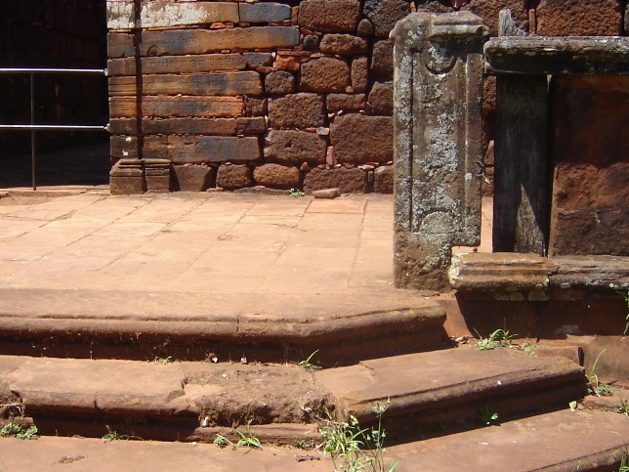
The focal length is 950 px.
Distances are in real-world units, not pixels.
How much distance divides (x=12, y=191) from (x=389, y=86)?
3.44m

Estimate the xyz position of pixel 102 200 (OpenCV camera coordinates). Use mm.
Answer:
(-1772, -294, 7806)

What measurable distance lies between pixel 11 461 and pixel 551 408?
6.67 ft

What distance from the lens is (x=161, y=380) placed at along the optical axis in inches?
132

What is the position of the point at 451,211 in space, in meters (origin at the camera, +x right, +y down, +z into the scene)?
(0.59, -0.10, 4.14)

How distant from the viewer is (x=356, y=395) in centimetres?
328

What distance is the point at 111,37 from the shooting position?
8.22 metres

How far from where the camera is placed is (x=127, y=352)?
3.58m

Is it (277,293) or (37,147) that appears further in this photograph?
(37,147)

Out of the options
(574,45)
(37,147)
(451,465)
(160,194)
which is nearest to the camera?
(451,465)

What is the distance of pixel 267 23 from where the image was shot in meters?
8.08

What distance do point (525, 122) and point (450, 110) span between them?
316 millimetres

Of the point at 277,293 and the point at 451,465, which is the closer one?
the point at 451,465

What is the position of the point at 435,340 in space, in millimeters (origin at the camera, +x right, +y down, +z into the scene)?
(495, 431, 3939)

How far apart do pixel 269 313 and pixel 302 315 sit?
0.13 m

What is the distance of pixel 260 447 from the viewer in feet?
10.4

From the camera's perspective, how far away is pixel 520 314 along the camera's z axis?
4036 millimetres

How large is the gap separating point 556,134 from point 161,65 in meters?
4.90

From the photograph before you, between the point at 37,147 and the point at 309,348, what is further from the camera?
the point at 37,147

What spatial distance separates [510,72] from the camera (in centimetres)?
395

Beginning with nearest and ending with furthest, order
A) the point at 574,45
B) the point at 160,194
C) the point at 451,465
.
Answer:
the point at 451,465
the point at 574,45
the point at 160,194

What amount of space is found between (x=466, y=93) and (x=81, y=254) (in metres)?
2.29

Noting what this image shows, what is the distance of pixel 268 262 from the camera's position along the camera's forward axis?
4900 mm
